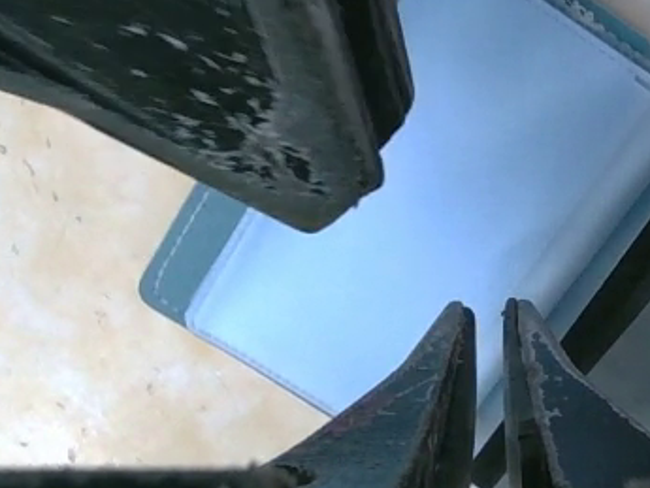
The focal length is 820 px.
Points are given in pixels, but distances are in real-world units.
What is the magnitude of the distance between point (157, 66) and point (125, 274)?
0.406ft

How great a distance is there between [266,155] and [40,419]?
0.495 ft

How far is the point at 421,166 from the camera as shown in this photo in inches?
6.17

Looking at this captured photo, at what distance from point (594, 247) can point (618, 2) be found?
4.8 cm

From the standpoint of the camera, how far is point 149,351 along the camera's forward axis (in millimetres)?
196

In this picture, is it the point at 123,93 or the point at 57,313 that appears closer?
the point at 123,93

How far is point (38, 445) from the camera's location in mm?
211

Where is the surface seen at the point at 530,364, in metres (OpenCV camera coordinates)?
(0.028, 0.016, 0.109)

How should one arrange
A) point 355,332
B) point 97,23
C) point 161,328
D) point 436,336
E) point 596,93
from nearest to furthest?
point 97,23 → point 436,336 → point 596,93 → point 355,332 → point 161,328

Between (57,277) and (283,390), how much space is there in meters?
0.055

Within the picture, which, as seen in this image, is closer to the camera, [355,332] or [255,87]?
[255,87]

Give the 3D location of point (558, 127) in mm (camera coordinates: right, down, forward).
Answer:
(44, -22, 149)

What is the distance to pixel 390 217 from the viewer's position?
16.2 cm

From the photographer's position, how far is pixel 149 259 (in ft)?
0.617

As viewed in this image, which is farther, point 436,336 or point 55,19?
point 436,336

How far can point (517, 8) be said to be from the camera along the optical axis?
0.478 ft

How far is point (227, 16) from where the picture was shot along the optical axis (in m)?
0.066

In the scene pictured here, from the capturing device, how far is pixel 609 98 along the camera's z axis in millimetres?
146

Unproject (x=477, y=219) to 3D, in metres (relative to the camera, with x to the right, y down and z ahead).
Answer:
(0.030, -0.005, 0.157)

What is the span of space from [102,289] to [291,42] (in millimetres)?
136

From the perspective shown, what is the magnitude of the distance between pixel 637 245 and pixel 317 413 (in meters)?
0.084

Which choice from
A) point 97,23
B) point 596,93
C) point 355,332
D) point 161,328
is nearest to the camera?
point 97,23

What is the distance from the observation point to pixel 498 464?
171 millimetres
